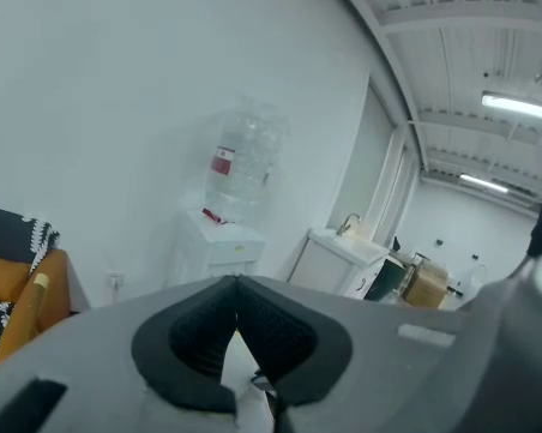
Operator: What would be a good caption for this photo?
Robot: A gripper's-eye view of a white-walled room with a water dispenser, a sink and strip lights.
Operator: In three-dimensional space, how far apart are the spot at pixel (106,114) and the spot at pixel (212,180) (mm)? Leave out the unit.
Robot: 512
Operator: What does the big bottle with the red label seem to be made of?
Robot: It looks like clear plastic.
Operator: how far away is the white wall at (90,65) from the spot at pixel (91,169)
In mm, please. Leave out the unit.
Robot: 422
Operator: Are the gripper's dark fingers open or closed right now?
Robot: They look closed, with their tips meeting at the top.
Operator: Checking: how far is the spot at pixel (114,136) from my camera right now (mm)? Leave out the unit.
Robot: 494
